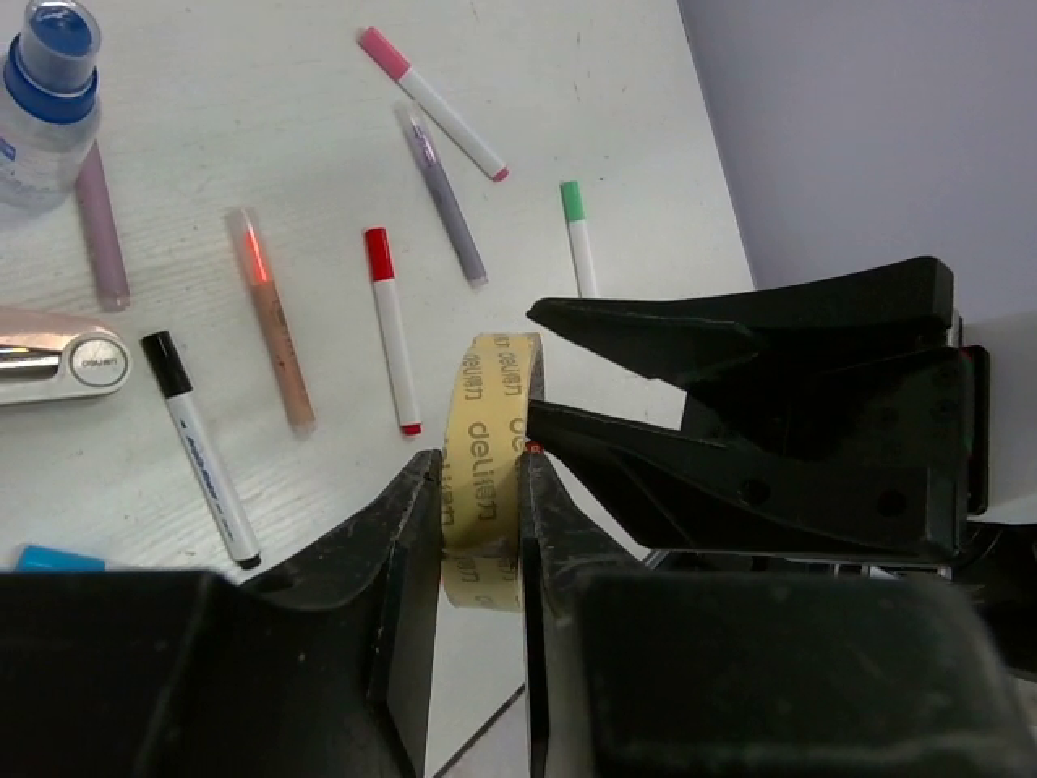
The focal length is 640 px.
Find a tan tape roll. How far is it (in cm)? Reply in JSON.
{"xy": [503, 365], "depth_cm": 16.2}
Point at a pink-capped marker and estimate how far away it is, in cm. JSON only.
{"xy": [373, 41], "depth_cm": 37.1}
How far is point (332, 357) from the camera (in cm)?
35.5
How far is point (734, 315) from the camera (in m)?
0.197
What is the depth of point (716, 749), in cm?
2.8
